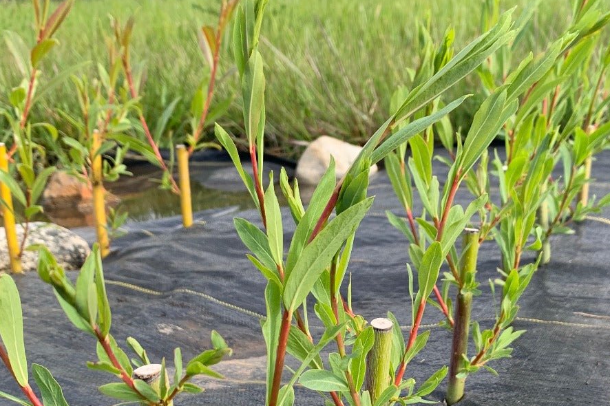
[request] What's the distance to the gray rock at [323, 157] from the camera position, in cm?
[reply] 220.2 centimetres
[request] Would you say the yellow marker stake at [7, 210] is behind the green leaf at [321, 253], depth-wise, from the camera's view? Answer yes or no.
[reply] Yes
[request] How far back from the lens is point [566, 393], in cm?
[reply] 107.7 centimetres
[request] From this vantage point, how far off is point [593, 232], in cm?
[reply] 144.0 centimetres
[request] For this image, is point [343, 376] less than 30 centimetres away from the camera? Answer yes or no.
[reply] No
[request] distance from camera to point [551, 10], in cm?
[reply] 249.4 centimetres
